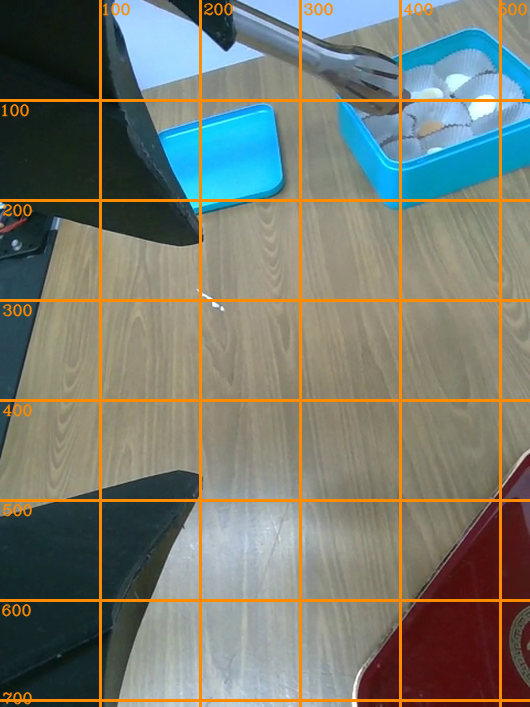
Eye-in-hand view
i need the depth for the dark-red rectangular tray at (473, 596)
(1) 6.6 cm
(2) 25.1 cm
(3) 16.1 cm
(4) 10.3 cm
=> 2
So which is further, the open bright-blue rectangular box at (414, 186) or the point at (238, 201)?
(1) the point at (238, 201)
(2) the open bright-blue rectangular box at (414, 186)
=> 1
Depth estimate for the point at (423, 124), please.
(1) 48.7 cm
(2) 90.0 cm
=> 1
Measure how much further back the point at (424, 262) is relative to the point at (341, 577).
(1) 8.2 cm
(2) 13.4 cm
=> 2
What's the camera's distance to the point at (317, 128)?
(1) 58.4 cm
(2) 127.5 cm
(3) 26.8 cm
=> 1
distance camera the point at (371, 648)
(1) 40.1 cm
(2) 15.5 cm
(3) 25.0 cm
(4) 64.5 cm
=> 3
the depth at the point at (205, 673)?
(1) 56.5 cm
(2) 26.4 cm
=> 2
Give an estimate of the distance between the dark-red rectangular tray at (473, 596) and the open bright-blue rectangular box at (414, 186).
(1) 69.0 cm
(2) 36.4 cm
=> 2
